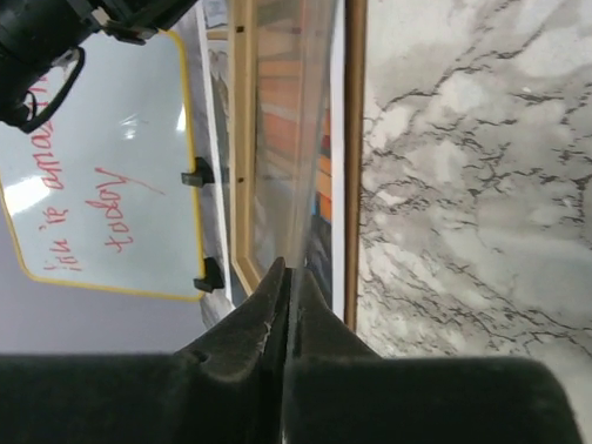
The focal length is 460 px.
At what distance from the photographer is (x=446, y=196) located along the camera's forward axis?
6.90 inches

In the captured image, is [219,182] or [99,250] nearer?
[219,182]

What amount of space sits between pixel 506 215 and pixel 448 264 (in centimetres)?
3.9

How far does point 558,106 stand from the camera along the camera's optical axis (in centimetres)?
12.5

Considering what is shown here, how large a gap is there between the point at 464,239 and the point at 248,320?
104 millimetres

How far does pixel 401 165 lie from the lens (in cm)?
19.9

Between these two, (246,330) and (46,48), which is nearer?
(246,330)

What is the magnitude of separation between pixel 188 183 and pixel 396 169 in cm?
39.7

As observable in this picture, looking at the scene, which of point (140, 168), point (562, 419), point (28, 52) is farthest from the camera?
point (140, 168)

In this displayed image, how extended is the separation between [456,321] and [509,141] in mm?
78

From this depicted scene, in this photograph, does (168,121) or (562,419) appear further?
(168,121)

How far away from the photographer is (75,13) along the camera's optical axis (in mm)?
294

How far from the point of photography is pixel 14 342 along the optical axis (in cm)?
78.0

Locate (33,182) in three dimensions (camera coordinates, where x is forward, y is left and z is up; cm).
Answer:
(60.7, 34.1, 5.1)

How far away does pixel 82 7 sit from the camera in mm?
277

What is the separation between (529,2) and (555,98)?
2.8 cm

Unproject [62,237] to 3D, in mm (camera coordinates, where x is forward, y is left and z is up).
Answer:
(639, 319, -22)

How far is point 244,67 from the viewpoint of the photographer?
0.331 meters

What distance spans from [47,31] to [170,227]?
1.080 feet

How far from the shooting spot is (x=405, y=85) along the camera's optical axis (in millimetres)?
185

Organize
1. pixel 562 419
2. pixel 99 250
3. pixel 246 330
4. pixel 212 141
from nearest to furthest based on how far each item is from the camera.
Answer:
pixel 562 419 < pixel 246 330 < pixel 212 141 < pixel 99 250

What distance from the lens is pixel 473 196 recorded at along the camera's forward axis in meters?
0.162

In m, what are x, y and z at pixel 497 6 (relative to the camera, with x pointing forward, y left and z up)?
(0.137, -0.062, 0.066)
